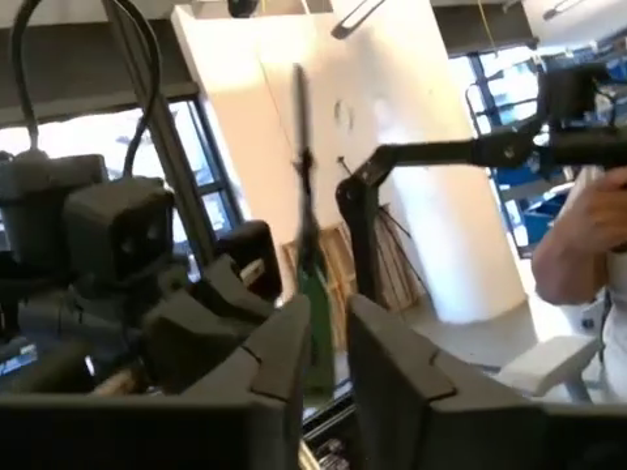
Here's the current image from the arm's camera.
What is the true 3D distance from the point at (468, 338) to the point at (388, 55)? Answer in a sentence.
Answer:
My estimate is 2.11m.
How distant is the point at (423, 278) from the point at (389, 33)? Answer in a sentence.
Answer:
The distance is about 1.96m.
Under 4m from the camera, the point at (389, 33)? Write 1 for yes and 0 for no.
Answer:
1
From where this photo was taken, how far away is the point at (562, 364)? Answer in a sentence.
Answer:
The point at (562, 364) sits about 0.82m away.
Given the point at (107, 123) and the point at (585, 21), return the one closer to the camera. Tell me briefly.
Answer:
The point at (107, 123), I think.
What's farther from the viewpoint: the point at (468, 338) or the point at (423, 278)? Answer in a sentence.
Answer:
The point at (423, 278) is deeper.
What's the depth to the point at (388, 55)? Tell me briefly.
Answer:
Somewhere near 3.07m.
